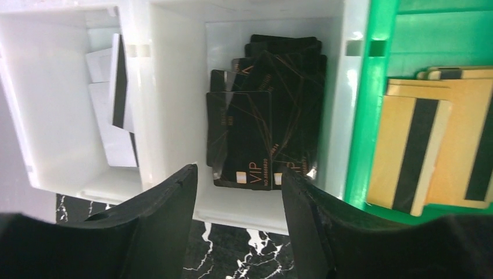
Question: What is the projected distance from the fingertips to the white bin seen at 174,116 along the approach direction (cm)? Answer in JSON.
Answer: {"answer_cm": 4.1}

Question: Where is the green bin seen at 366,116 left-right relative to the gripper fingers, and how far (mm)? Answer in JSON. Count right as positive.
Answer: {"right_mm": 63}

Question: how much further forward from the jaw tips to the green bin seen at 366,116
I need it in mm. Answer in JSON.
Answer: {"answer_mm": 6}

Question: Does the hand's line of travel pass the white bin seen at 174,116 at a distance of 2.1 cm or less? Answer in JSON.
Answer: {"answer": false}

